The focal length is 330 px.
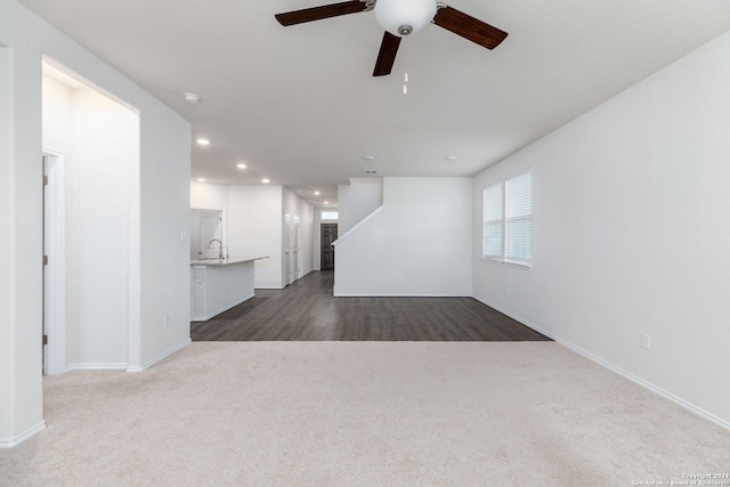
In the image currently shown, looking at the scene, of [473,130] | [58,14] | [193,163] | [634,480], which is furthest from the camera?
[193,163]

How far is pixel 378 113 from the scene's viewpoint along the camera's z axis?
11.4 ft

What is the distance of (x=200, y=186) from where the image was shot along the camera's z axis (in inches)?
310

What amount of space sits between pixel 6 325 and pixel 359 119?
10.7 feet

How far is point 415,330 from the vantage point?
4.42 metres

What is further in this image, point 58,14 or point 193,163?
point 193,163

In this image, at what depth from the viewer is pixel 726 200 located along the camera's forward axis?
2.14 m

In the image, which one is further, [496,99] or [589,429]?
[496,99]

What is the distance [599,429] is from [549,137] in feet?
10.9

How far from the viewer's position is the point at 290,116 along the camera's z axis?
11.7 feet

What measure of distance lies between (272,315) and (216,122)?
9.78 ft

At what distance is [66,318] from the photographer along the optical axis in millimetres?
2980

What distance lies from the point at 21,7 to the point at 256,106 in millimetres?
1659

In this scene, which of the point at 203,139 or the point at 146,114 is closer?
the point at 146,114

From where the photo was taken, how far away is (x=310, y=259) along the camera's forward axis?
12297 millimetres

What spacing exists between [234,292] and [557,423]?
5342 mm

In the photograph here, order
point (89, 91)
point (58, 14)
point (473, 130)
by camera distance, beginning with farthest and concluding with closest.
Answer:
1. point (473, 130)
2. point (89, 91)
3. point (58, 14)

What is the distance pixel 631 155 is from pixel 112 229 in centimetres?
477

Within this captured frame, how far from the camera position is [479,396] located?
254 cm

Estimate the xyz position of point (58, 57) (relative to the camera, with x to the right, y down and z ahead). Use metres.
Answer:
(-2.07, -1.26, 2.20)

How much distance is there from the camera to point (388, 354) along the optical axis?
347cm

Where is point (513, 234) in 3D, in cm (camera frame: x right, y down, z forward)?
(235, -14, 514)

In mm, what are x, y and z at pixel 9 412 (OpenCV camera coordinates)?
(-2065, 981, 1891)
